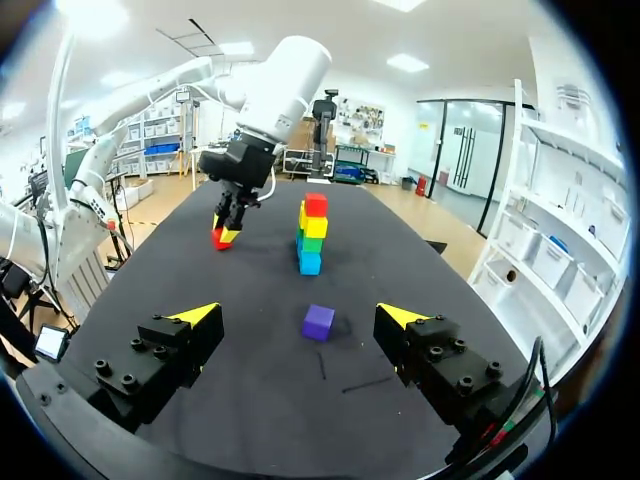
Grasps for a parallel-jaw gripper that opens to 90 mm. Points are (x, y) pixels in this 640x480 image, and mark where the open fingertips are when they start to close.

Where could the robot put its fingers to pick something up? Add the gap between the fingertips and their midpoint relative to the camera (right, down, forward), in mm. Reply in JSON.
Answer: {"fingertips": [[296, 320], [338, 332]], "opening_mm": 52, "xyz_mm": [13, 112, 235]}

